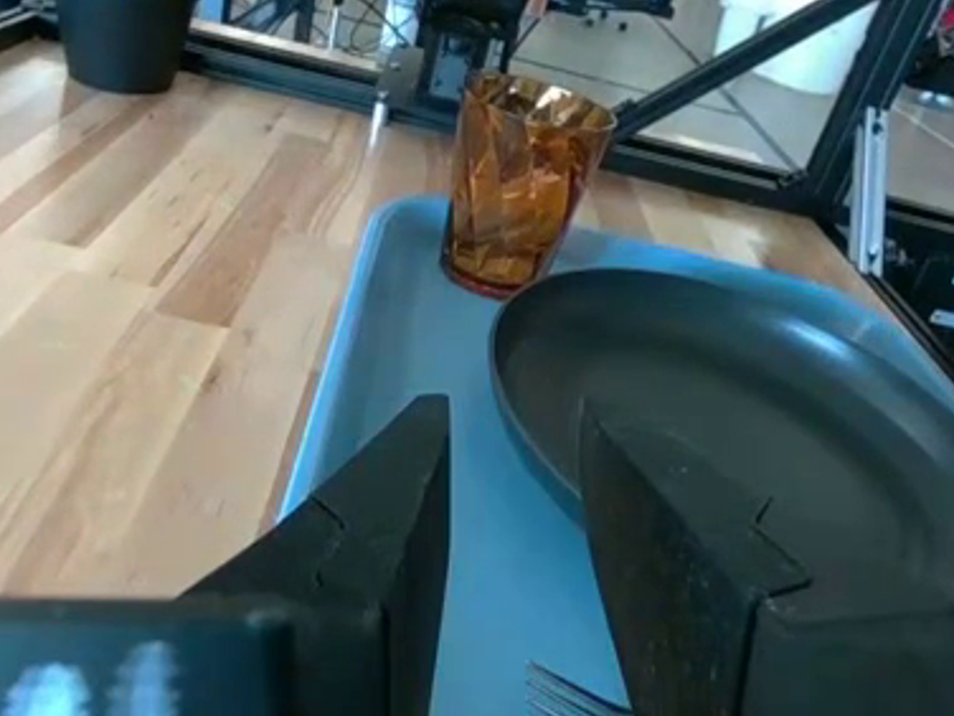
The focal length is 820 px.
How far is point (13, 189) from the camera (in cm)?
48.4
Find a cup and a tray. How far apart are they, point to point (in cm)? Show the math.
Cup: pixel (531, 130), depth ≈ 44.7 cm
Tray: pixel (412, 323), depth ≈ 45.2 cm
Offset across the image ≈ 12.3 cm
Depth offset = 45.2 − 44.7 = 0.5 cm
Total distance = √(offset across the image² + depth offset²) = √(12.3² + 0.5²) = 12.3 cm
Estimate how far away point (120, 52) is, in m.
0.631
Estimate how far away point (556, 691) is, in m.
0.270
